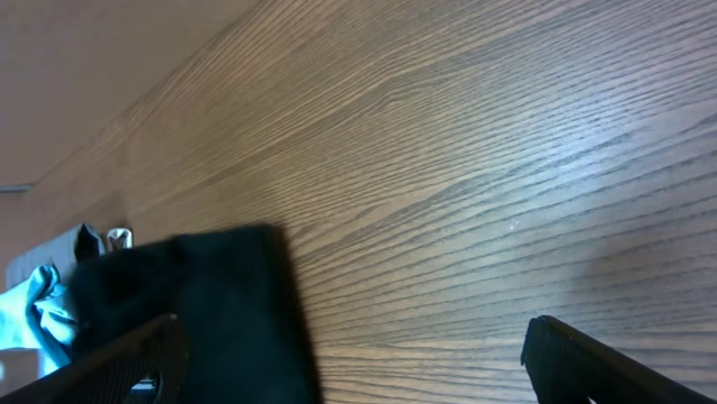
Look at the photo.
> which way to nudge the arm for the black fabric at (258, 336), left or right
1) left 2) right
1
> The black fabric at (258, 336): still ahead of the fingertips after they advance 30 cm in the direction they face?
1) Yes 2) No
2
